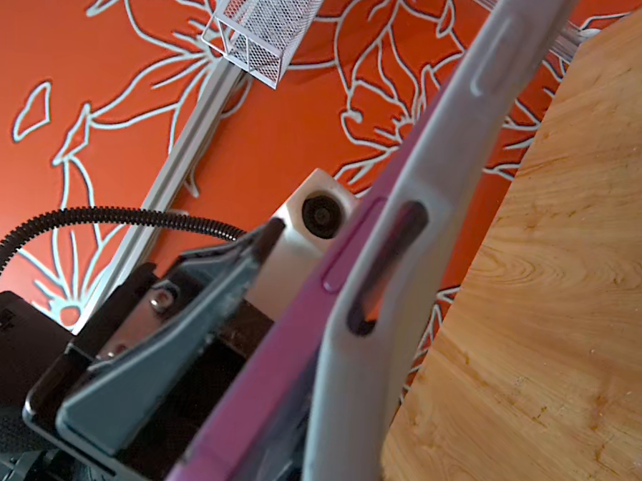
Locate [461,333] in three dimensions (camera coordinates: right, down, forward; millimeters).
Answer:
(175, 106, 598)

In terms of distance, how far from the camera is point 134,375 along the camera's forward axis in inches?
5.12

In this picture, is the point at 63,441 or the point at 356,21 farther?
the point at 356,21

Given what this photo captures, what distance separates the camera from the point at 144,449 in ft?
0.489

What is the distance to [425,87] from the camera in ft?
2.341

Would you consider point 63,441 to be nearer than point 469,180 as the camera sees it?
No

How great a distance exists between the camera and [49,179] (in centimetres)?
66.6

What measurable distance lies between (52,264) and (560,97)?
732mm

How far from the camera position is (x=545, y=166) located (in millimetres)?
600

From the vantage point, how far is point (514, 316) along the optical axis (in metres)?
0.505

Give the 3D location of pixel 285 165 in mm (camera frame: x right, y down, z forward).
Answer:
(-51, -104, 697)

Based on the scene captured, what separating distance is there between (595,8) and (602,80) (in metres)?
0.146

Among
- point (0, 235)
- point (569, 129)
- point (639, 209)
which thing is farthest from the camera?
point (0, 235)

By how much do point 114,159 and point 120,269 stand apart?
0.143 metres

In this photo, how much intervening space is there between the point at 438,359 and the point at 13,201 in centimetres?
60.0

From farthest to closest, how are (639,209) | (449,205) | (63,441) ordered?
(639,209) → (63,441) → (449,205)

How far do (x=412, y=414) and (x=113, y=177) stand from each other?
49.9 cm

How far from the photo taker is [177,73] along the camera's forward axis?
2.223 feet

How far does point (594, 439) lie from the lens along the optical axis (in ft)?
1.106

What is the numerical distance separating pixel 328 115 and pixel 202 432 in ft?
2.158

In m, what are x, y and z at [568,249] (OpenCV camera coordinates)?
(0.246, 0.007, 0.472)

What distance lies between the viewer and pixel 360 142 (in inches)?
27.81

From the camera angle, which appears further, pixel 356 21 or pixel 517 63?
pixel 356 21
